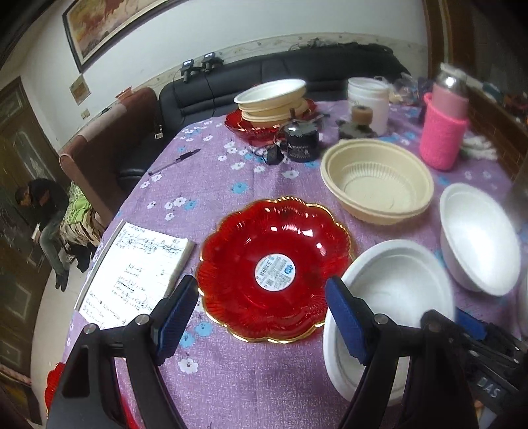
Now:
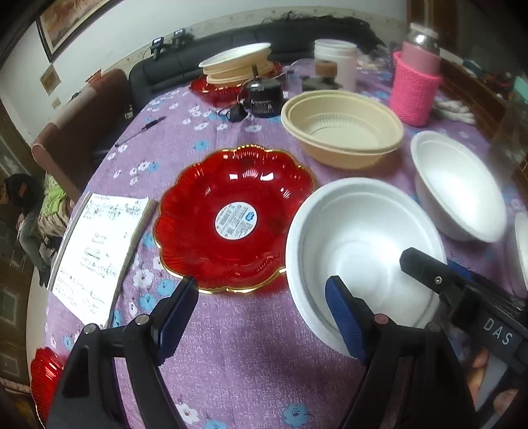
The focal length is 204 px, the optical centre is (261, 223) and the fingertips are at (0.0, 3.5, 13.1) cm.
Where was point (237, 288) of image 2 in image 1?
[276, 339]
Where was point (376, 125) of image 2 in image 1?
[407, 176]
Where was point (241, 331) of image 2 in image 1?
[275, 372]
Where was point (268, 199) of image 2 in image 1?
[306, 253]
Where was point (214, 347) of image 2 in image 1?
[249, 385]
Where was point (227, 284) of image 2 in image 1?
[267, 335]
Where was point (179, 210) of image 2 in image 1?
[221, 258]
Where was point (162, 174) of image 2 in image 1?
[199, 214]
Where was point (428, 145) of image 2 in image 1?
[455, 197]
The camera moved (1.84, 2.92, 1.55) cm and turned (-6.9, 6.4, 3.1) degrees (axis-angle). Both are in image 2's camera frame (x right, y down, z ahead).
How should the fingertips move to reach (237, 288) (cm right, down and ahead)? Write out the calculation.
In image 1: (276, 339)
Lens distortion: too large to triangulate
Estimated depth ≈ 14.3 cm
Right of the camera ≈ -1.8 cm
Down from the camera ≈ 4.8 cm
From the fingertips = (right, down, depth) - fingertips = (-1.8, 4.8, 14.3) - (0.0, 3.5, 13.1) = (-1.8, 1.3, 1.2) cm
Between the fingers? maybe
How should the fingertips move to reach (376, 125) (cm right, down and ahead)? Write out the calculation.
In image 1: (407, 176)
Lens distortion: too large to triangulate
Estimated depth ≈ 21.7 cm
Right of the camera ≈ 15.3 cm
Down from the camera ≈ -13.0 cm
From the fingertips = (right, down, depth) - fingertips = (15.3, -13.0, 21.7) - (0.0, 3.5, 13.1) = (15.3, -16.5, 8.6) cm
Between the fingers? no
